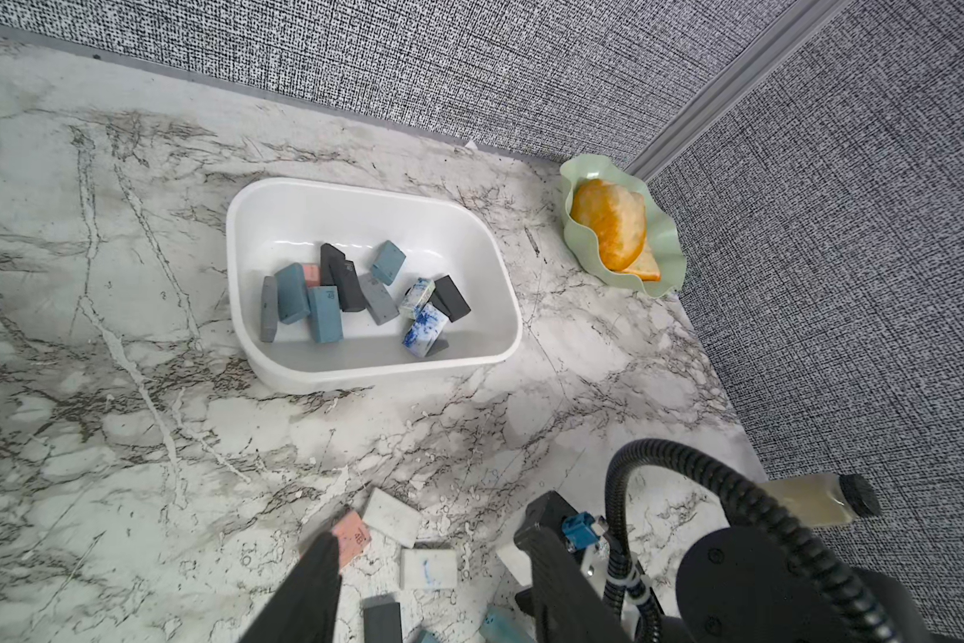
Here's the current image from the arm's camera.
Question: what's the camera-frame offset from the black eraser @ 449,302 to the blue eraser @ 324,295 (left/right, up/down, forward/back)?
Answer: 4.2 inches to the left, then 0.1 inches up, then 3.0 inches back

Question: Horizontally in the image, is the black eraser @ 449,302 on the left or the right of the teal eraser @ 289,278?
Answer: right

Question: Going from the black eraser @ 449,302 to the pink eraser @ 352,532, what are the camera-frame left/right, up/down and forward/back distances?
Answer: 3.0 inches to the left, then 6.2 inches down, then 4.8 inches back

